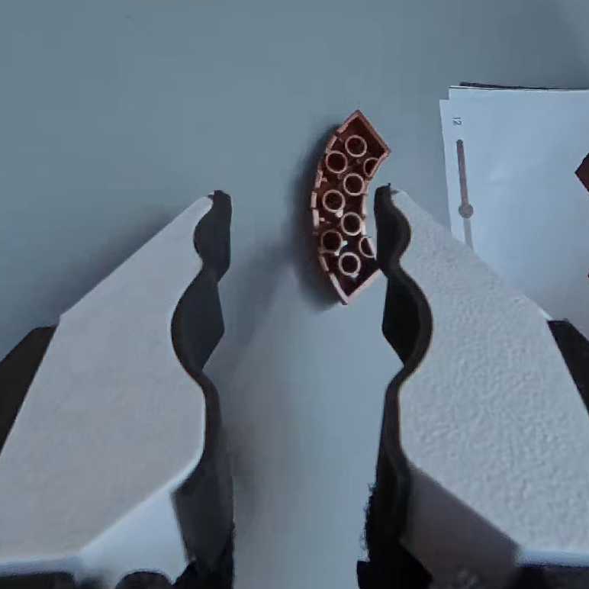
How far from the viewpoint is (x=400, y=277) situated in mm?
104

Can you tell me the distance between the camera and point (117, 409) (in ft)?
0.268

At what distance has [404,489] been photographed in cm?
7.3

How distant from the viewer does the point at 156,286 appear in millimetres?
103

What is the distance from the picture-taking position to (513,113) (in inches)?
7.72

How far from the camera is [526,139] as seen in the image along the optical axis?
0.195 m

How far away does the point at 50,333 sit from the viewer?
0.094m

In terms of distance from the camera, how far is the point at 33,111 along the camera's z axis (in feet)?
0.517
